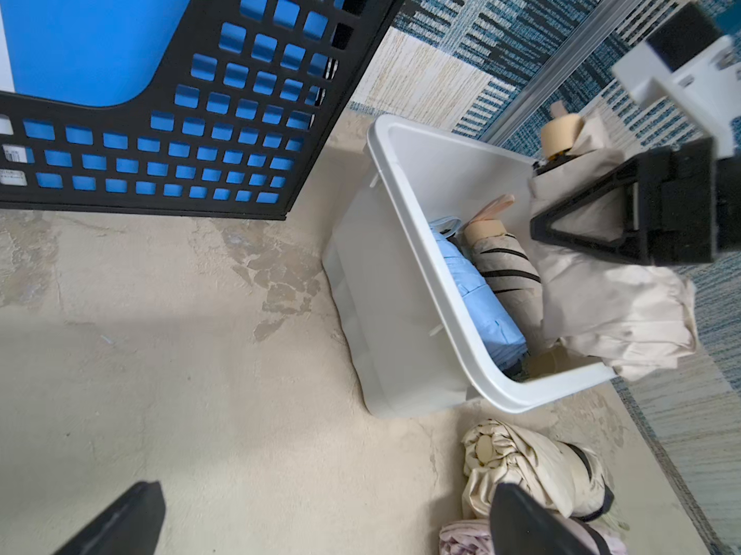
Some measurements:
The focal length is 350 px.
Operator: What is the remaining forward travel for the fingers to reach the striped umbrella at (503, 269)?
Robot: Roughly 0.298 metres ahead of the tips.
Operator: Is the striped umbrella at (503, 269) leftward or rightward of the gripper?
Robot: Right, that's it.
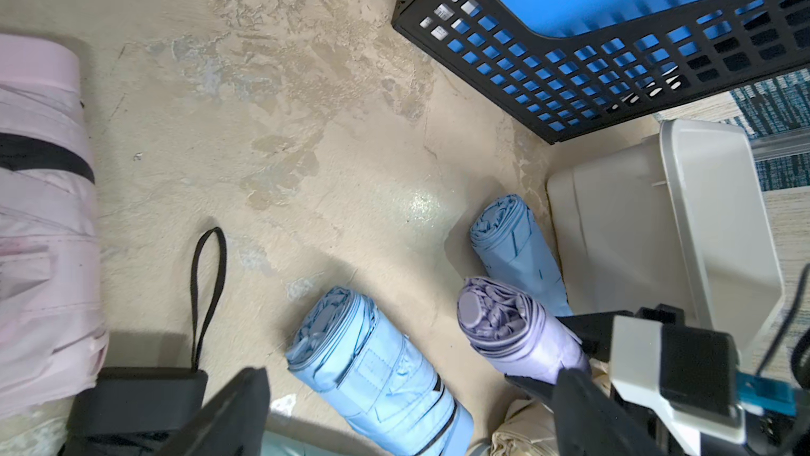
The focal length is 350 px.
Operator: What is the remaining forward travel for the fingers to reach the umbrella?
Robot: Roughly 0.092 metres ahead of the tips.
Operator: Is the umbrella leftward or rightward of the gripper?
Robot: Right, that's it.
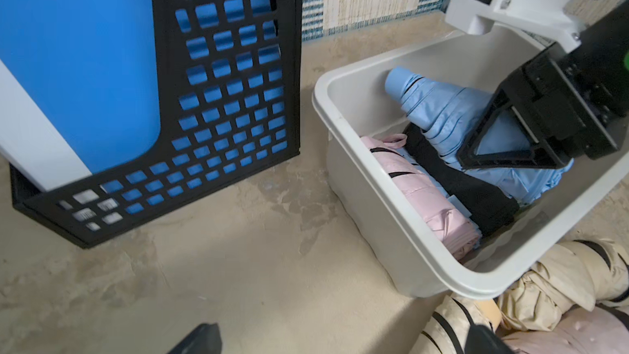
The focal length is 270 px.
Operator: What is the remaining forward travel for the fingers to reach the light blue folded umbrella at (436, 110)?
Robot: Roughly 0.197 metres ahead of the tips.
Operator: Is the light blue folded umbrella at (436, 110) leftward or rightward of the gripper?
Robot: Right, that's it.
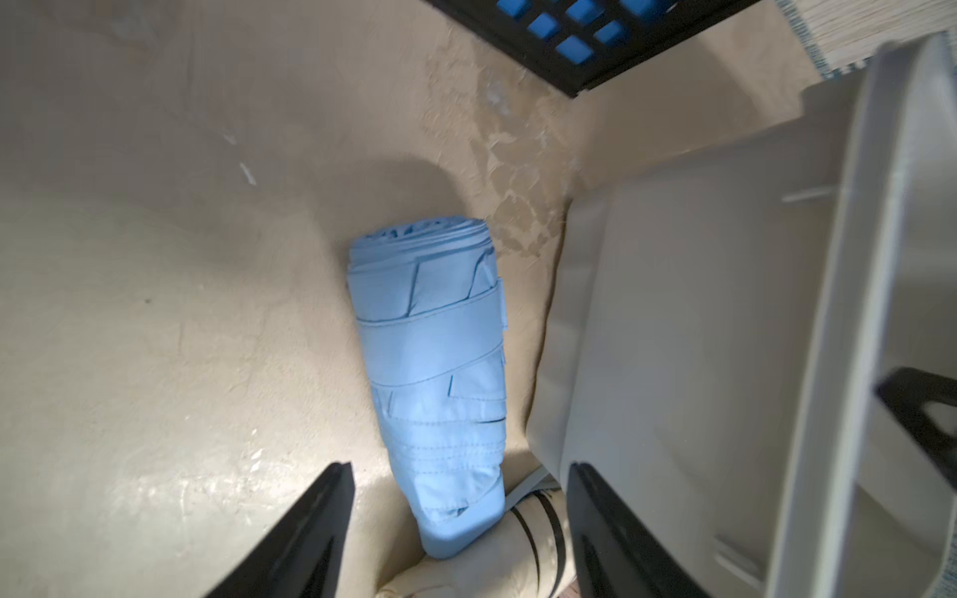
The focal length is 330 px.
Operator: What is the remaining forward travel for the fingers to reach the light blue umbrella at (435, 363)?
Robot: Roughly 0.054 metres ahead of the tips.
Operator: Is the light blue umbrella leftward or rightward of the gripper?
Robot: Left, that's it.
